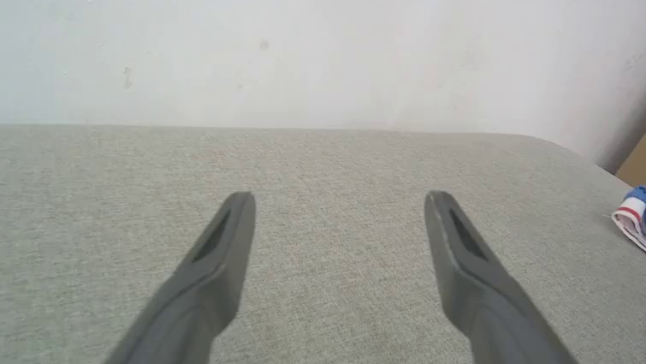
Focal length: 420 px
1. is the surface at <40, 196> further away than 400 millimetres from cam
Answer yes or no.
No.
2. Note to self: check how much farther the surface at <68, 108> is from the camera than the surface at <479, 270>.
Around 314 millimetres.
3. How far into the scene is the surface at <400, 363>, counting from the camera?
Around 182 millimetres.
4. How much farther away does the surface at <408, 117> sit than the surface at <93, 99>?
Around 199 millimetres.
5. Estimate depth: the surface at <91, 138>.
Around 279 millimetres.
6. The surface at <479, 270> from the surface at <68, 108>, distance?
Around 415 millimetres.
